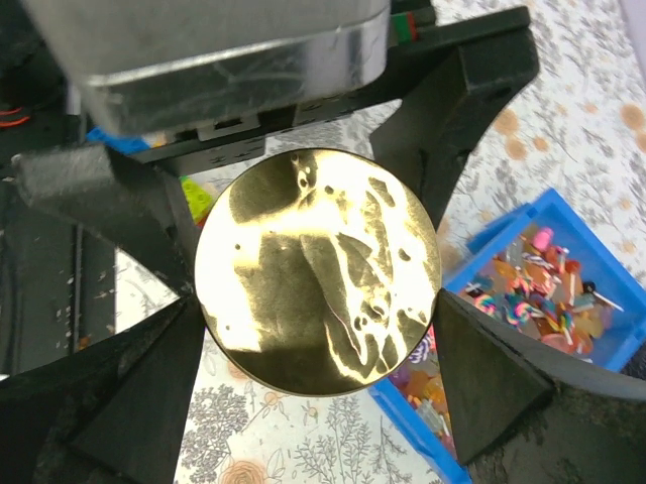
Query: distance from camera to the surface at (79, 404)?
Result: about 70 mm
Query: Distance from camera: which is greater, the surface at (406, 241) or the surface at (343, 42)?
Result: the surface at (406, 241)
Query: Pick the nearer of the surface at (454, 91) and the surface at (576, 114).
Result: the surface at (454, 91)
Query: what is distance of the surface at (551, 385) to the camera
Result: about 72 mm
